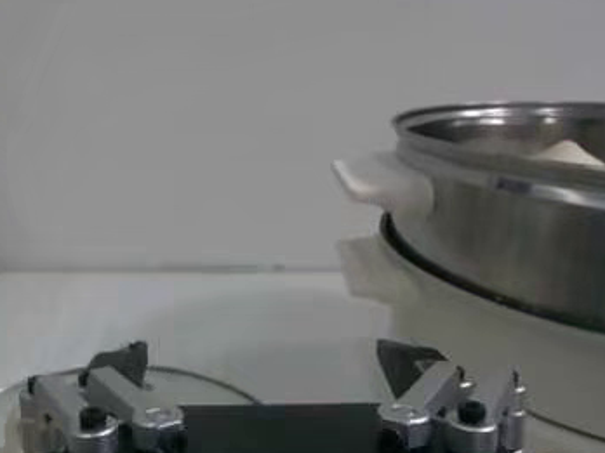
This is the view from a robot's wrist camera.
Q: Estimate the real-world distance between pixel <362, 87> and pixel <505, 341>.
Options: 4.8 inches | 16.2 inches | 8.8 inches | 29.8 inches
A: 16.2 inches
Q: So how far away from us is pixel <14, 195> in this picture?
Options: 25.5 inches | 36.6 inches
A: 25.5 inches
Q: Depth estimate for pixel <574, 23>, please.
Options: 8.6 inches | 44.2 inches | 14.9 inches | 25.6 inches
A: 25.6 inches
Q: Give me the range from the camera to pixel <505, 341>.
Options: 25.5 inches | 5.4 inches | 11.7 inches | 55.6 inches
A: 11.7 inches
Q: what's the real distance pixel <284, 143> to pixel <138, 127>
Options: 6.6 inches | 3.5 inches
A: 6.6 inches
Q: Say whether pixel <579, 339> is located less than 5 inches from the camera that shot this.
Options: No | Yes
A: No
